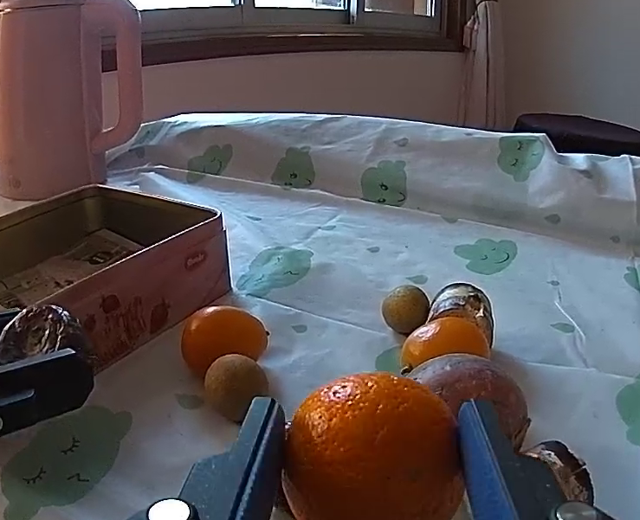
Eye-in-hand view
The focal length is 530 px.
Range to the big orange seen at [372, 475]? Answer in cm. The depth is 10.6 cm.
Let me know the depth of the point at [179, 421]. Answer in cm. 21.3 cm or so.
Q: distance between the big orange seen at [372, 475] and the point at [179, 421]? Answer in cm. Estimated: 13.0 cm.
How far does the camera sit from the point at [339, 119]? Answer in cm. Looks like 53.2 cm.
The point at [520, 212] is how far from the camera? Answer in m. About 0.414 m from the camera.
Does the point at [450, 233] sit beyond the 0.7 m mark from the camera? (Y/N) N
